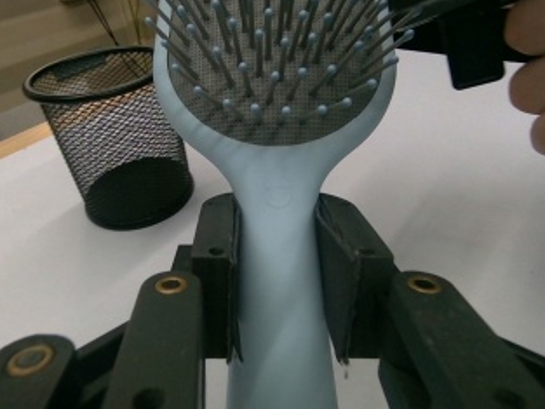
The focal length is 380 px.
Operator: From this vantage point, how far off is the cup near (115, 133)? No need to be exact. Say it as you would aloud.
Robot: twenty-one centimetres
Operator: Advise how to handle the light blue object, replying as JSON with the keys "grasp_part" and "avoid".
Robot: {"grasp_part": "handle", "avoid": "pressing on or bending the bristles"}
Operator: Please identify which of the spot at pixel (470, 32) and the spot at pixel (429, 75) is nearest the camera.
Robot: the spot at pixel (470, 32)
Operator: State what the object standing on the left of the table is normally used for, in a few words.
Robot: holding pens and pencils
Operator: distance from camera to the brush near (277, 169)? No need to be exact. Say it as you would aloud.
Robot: nine centimetres
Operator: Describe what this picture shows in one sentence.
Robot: A black two-jawed gripper holds a light blue hairbrush by its handle above a white table, with a black mesh cup on the left and part of a hand on the right.
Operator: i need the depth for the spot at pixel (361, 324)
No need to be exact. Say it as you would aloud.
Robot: eight centimetres
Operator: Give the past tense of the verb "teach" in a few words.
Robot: taught
